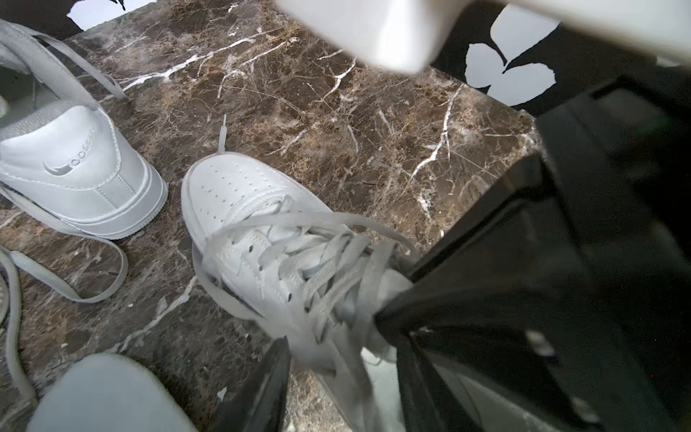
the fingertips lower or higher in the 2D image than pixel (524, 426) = higher
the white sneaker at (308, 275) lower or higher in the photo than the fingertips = higher
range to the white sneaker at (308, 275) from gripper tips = 3 cm
